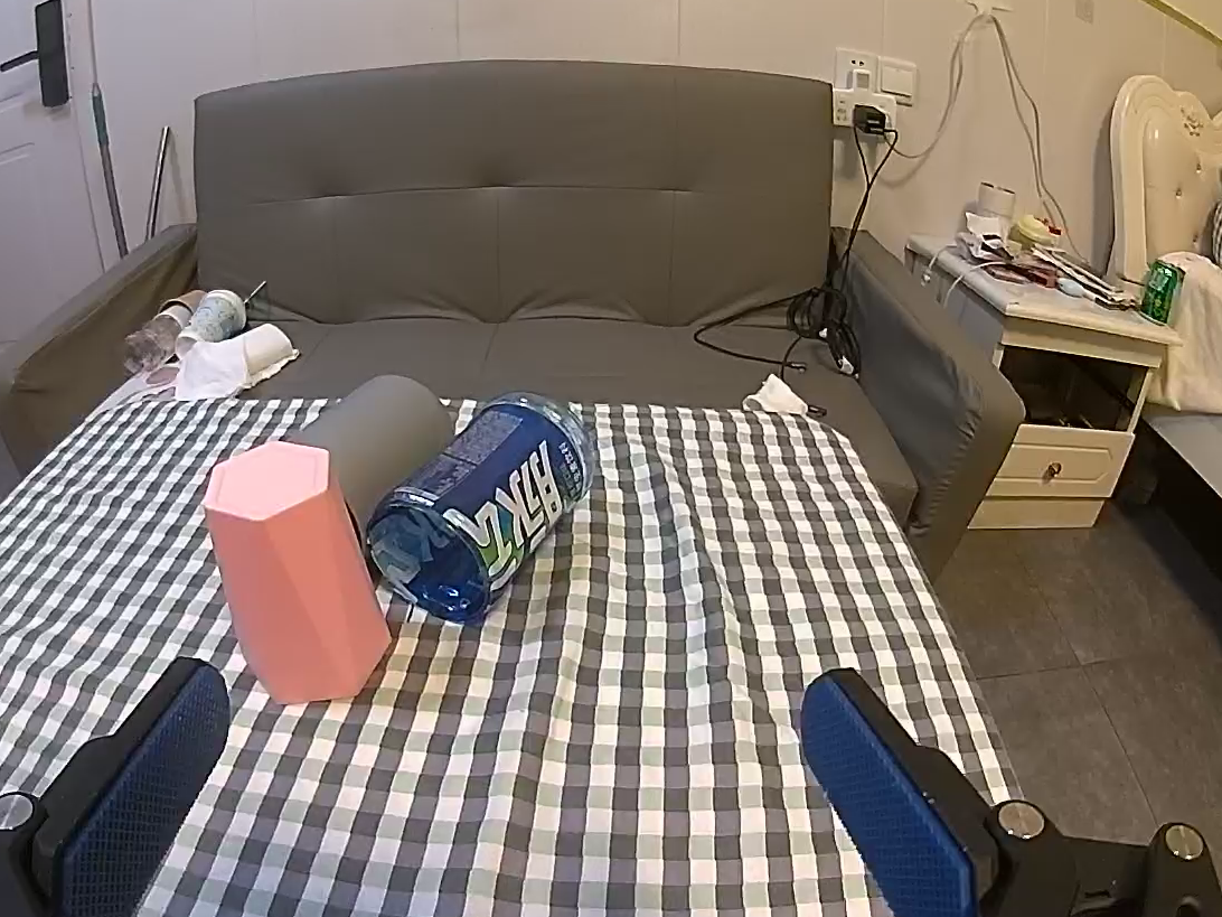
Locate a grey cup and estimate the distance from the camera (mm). x=378, y=445, 329 millimeters
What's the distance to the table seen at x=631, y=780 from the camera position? 237 millimeters
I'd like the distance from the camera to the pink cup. 236 millimeters
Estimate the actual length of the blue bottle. 123 millimeters
